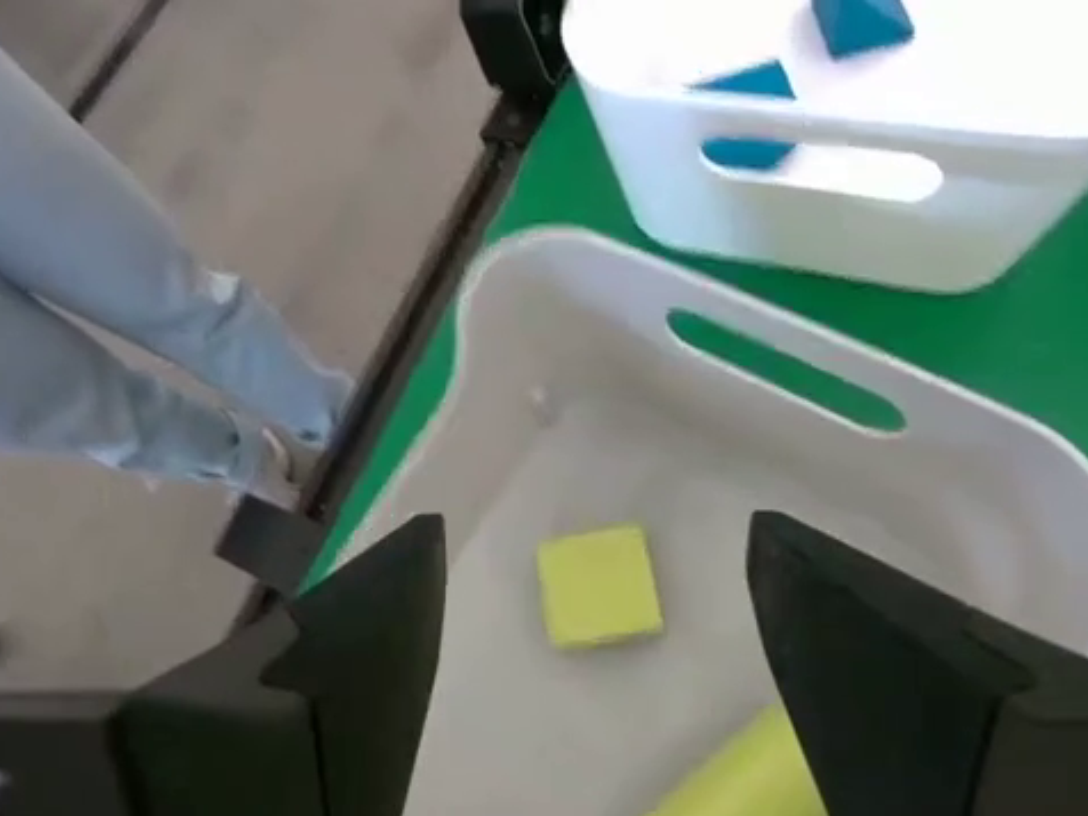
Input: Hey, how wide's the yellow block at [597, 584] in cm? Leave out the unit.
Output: 3.1
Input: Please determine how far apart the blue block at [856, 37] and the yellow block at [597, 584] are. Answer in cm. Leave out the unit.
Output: 20.8
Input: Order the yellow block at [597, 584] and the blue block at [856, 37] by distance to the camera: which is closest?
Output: yellow block
